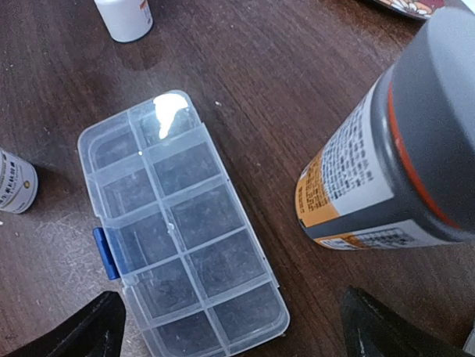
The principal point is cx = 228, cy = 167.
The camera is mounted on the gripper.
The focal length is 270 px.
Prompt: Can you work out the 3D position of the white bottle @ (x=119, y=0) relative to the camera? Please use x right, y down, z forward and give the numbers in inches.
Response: -2.6, -3.9, 5.1

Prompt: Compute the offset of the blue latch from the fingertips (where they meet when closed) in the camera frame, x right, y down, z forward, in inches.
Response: -2.2, -0.2, 0.6

